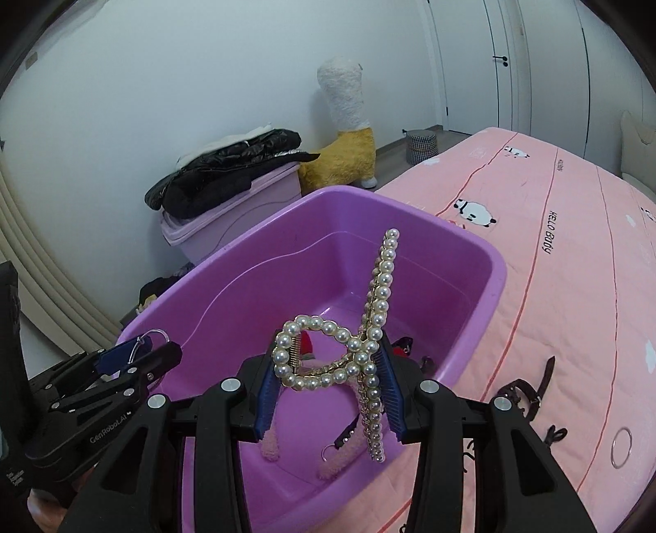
Of the surface at (231, 443) and the surface at (465, 119), the camera is farther from the surface at (465, 119).
Given the surface at (207, 233) and the surface at (366, 278), the farther one from the lens is the surface at (207, 233).
The surface at (365, 68) is at a depth of 154 centimeters.
From the look of it, the surface at (184, 395) is 26 centimeters from the camera.
